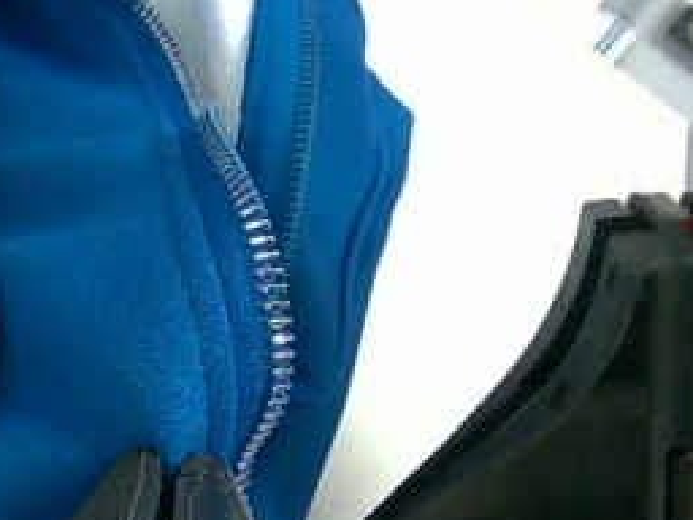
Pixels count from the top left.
Euclidean distance the surface at [477, 361] to the surface at [672, 437] = 7 inches.
the surface at [377, 339] ↔ the surface at [434, 136] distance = 4 inches.
depth to the surface at [377, 339] = 16 inches.
